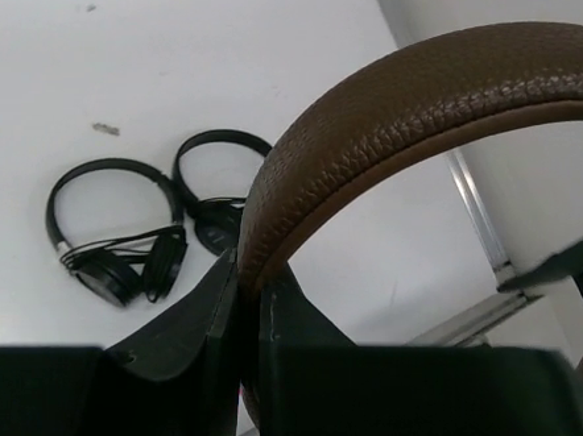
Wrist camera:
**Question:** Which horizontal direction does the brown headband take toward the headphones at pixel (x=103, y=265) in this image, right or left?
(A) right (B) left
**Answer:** B

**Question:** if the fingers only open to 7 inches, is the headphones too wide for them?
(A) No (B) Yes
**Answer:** A

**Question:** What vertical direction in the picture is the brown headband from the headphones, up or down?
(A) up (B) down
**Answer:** A

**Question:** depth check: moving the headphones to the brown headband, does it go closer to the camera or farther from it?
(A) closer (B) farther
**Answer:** A

